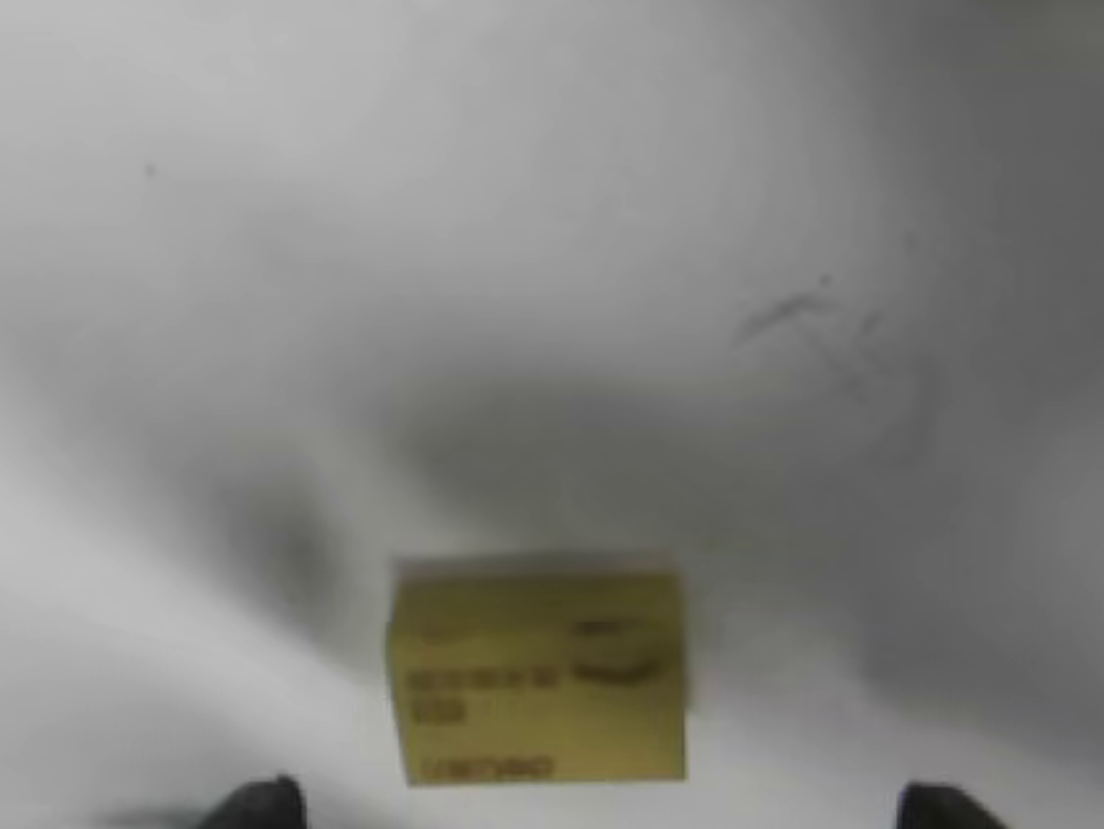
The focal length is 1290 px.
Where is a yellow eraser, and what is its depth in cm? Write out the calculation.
Location: (541, 672)
Edges: (386, 672), (685, 666)
Apparent size = √((685 - 386)² + (672 - 666)²) = 299 px
Real size ≈ 3.3 cm
Depth = focal length × real size / apparent size = 1290 × 3.3 / 299 = 14.2 cm
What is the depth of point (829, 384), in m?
0.13
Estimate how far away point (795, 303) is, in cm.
12.8
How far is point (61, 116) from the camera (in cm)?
12.2
